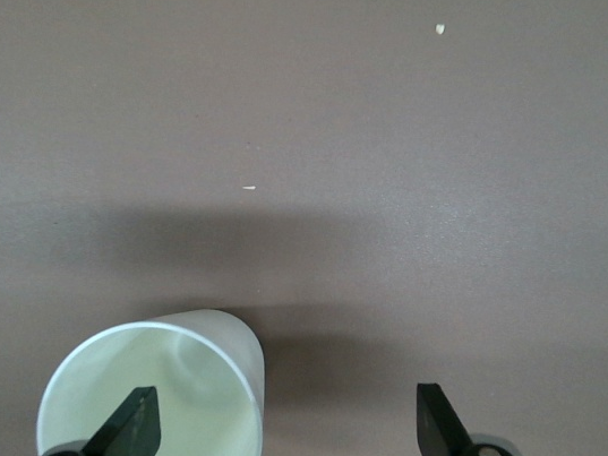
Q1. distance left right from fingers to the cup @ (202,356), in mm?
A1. left by 47 mm

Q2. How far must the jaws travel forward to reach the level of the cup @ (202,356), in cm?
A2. 6.0 cm

